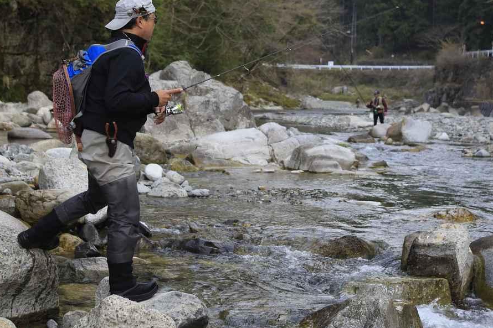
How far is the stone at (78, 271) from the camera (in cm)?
493.0
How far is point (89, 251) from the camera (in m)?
5.426
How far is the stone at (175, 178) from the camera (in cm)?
986.7
